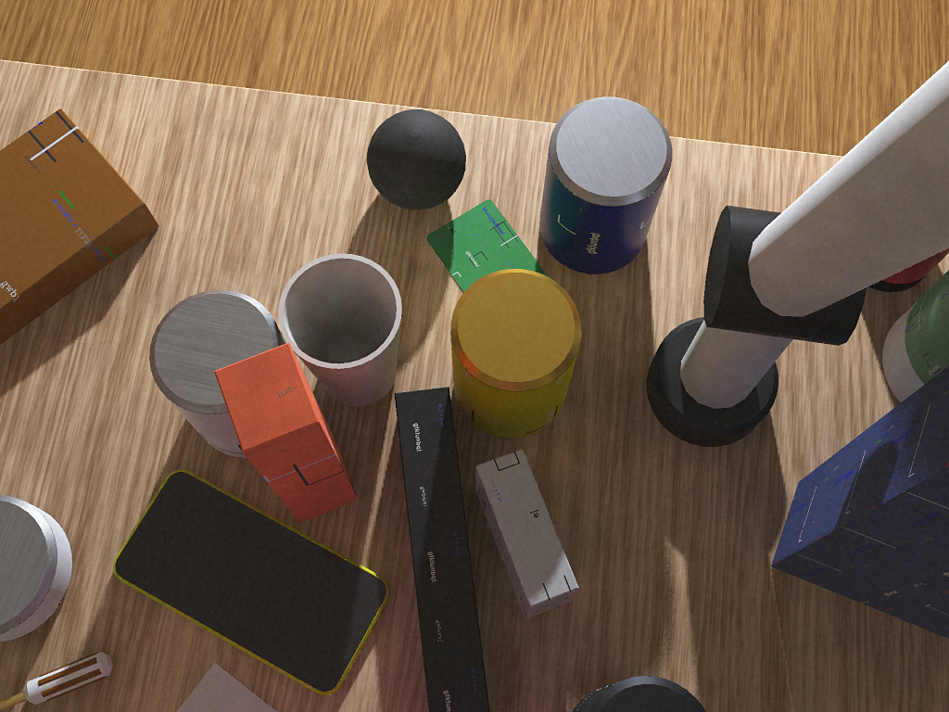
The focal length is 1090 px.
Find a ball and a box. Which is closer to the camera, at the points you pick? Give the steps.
Ball: pixel (416, 159), depth ≈ 70.2 cm
Box: pixel (285, 432), depth ≈ 51.9 cm
Depths: 51.9 < 70.2
Answer: box
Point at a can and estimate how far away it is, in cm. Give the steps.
Location: (602, 184)
Edge pixels: (546, 166), (657, 203)
Apparent size = sqrt((657 - 546)^2 + (203 - 166)^2) = 117 px
Real size ≈ 7.1 cm
Distance = focal length * real size / apparent size = 1090 * 7.1 / 117 = 66.1 cm
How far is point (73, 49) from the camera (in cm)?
163.3
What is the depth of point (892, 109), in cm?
160.0
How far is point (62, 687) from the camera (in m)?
0.64
